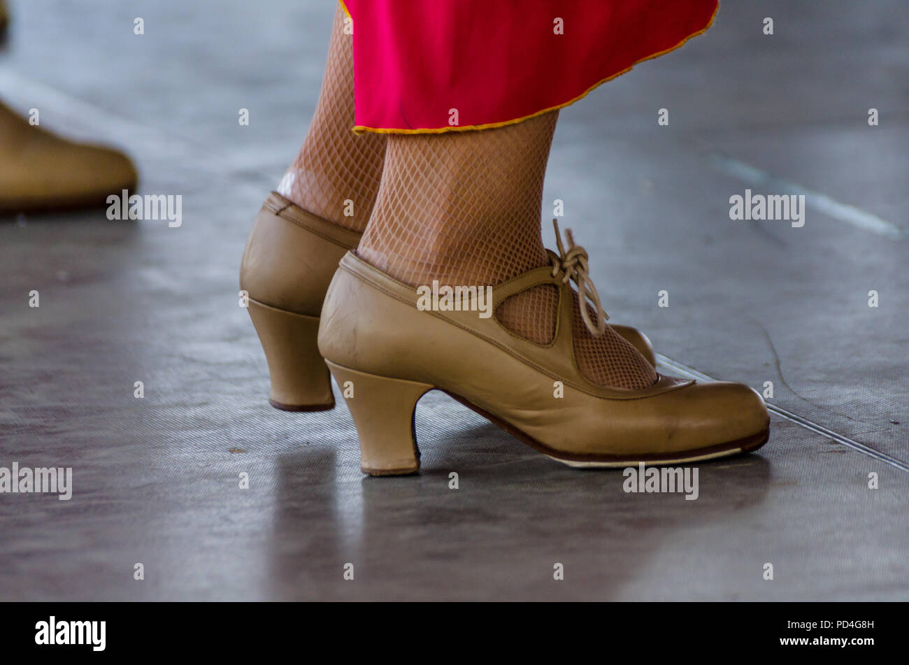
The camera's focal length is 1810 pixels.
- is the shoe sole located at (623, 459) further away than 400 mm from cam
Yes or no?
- yes
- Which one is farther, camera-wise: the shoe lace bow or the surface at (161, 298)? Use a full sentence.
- Ranking the shoe lace bow and the surface at (161, 298) by depth, the farther comes out as the surface at (161, 298).
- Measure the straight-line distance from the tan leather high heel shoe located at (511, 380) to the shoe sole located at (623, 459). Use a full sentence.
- The distance from the tan leather high heel shoe located at (511, 380) to the shoe sole located at (623, 459) is 73 mm.
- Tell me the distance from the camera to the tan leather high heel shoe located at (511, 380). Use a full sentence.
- Relative to the camera, the tan leather high heel shoe located at (511, 380) sits at a depth of 939 mm.
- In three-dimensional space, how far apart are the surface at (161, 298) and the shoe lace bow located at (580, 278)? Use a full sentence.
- The segment joining the surface at (161, 298) and the shoe lace bow located at (580, 278) has a length of 432 mm.
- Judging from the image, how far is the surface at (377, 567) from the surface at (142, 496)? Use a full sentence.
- The segment joining the surface at (377, 567) and the surface at (142, 496) has a length of 152 mm.
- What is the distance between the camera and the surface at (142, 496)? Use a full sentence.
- The image puts the surface at (142, 496) at a depth of 927 mm.
